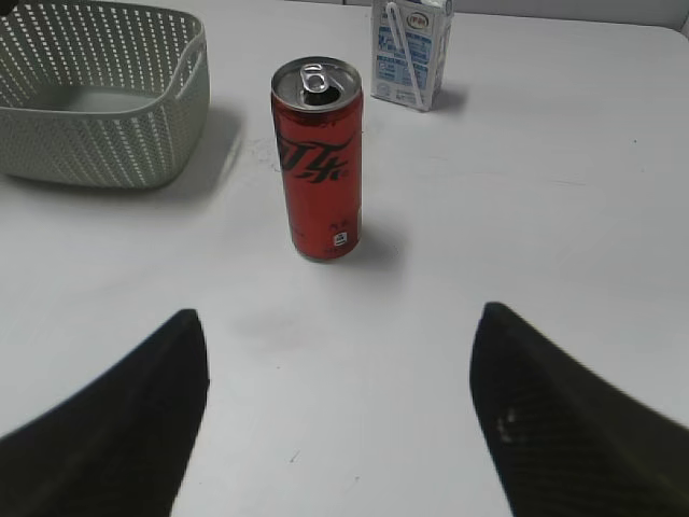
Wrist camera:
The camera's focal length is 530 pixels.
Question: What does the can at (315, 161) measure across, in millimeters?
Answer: Around 56 mm.

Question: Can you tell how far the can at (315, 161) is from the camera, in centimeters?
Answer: Around 34.4 cm.

